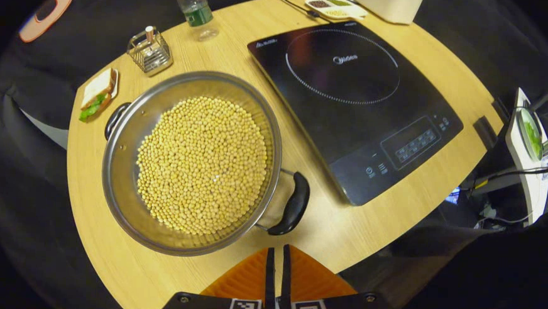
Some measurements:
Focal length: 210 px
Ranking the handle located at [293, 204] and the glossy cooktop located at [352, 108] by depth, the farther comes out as the glossy cooktop.
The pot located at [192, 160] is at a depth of 0.267m.
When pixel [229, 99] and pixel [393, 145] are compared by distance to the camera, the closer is pixel [393, 145].
